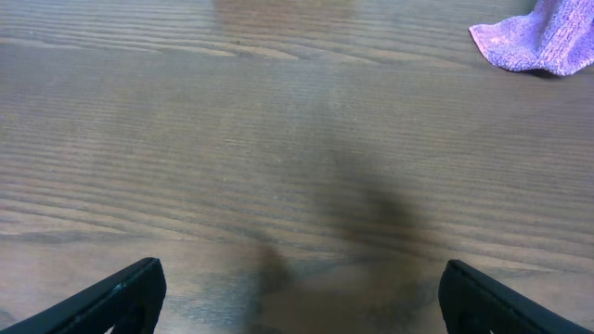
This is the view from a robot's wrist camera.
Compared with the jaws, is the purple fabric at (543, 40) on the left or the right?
right

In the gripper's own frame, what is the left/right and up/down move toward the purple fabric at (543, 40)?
0.213 m to the right / 0.057 m up.

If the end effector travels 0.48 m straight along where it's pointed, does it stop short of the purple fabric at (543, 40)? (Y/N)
N.

